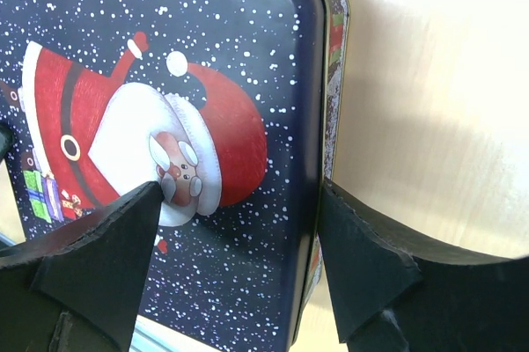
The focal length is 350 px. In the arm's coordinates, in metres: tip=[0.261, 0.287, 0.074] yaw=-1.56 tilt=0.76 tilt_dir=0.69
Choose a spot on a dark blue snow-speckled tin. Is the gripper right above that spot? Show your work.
Dark blue snow-speckled tin: at (191, 78)
Where the gripper would land: (236, 188)
Gap right in the picture ~ -0.007 m
Gap up in the picture ~ 0.048 m
Picture right, in the arm's axes = (cos(yaw), sin(yaw)) = (cos(-1.56), sin(-1.56)) = (0.011, -1.000)
Picture up, in the arm's axes = (-sin(yaw), cos(yaw)) = (1.000, 0.011)
Move = gap right * picture right + gap up * picture up = -0.007 * (0.011, -1.000) + 0.048 * (1.000, 0.011) = (0.048, 0.008) m
Target = tip + move = (0.261, 0.287) + (0.048, 0.008) = (0.309, 0.295) m
Distance to move = sqrt(0.048**2 + 0.008**2) = 0.049 m
Lined up (within 0.02 m)? 0.049 >= 0.02, so no
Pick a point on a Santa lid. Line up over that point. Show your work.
Santa lid: at (231, 116)
Where the gripper would land: (236, 188)
Gap right in the picture ~ 0.007 m
Gap up in the picture ~ 0.035 m
Picture right, in the arm's axes = (cos(yaw), sin(yaw)) = (cos(-1.56), sin(-1.56)) = (0.011, -1.000)
Picture up, in the arm's axes = (-sin(yaw), cos(yaw)) = (1.000, 0.011)
Move = gap right * picture right + gap up * picture up = 0.007 * (0.011, -1.000) + 0.035 * (1.000, 0.011) = (0.035, -0.007) m
Target = tip + move = (0.261, 0.287) + (0.035, -0.007) = (0.296, 0.280) m
Distance to move = sqrt(0.035**2 + (-0.007)**2) = 0.036 m
Lined up already (within 0.02 m)? 0.036 >= 0.02, so no
